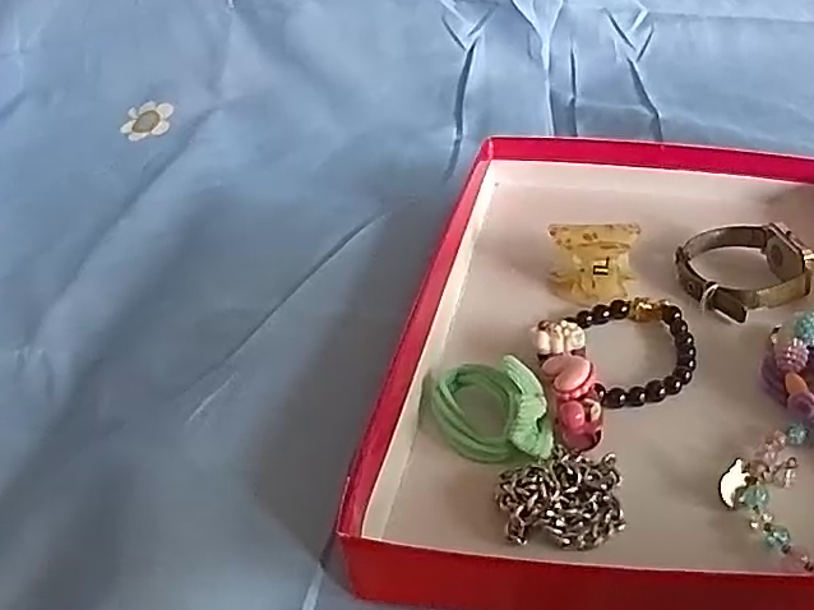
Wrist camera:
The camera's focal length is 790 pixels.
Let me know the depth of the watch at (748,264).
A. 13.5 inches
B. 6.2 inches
A
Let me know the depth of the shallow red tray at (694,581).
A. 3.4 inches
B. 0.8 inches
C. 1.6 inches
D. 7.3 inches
D
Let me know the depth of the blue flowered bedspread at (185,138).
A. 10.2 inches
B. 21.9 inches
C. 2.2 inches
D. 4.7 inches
B
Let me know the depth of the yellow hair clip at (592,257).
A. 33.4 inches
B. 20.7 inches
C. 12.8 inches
C
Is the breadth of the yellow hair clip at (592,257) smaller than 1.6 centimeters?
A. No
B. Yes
A
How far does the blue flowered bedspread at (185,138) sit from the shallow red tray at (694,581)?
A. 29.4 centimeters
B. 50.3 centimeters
B
